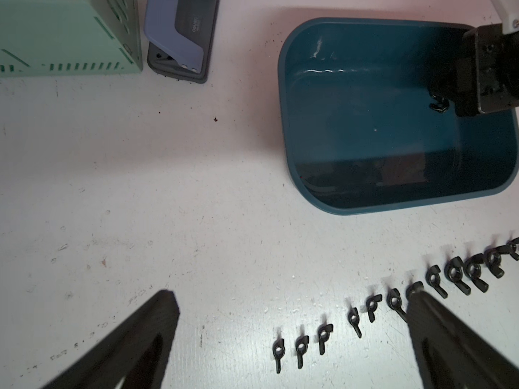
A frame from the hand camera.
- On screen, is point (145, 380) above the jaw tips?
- No.
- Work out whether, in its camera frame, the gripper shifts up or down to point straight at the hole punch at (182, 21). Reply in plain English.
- It's up.
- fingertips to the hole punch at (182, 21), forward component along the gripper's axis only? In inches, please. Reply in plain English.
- Around 8.5 in forward.
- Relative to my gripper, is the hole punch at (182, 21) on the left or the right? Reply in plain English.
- Going by the photo, left.
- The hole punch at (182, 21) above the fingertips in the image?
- Yes.
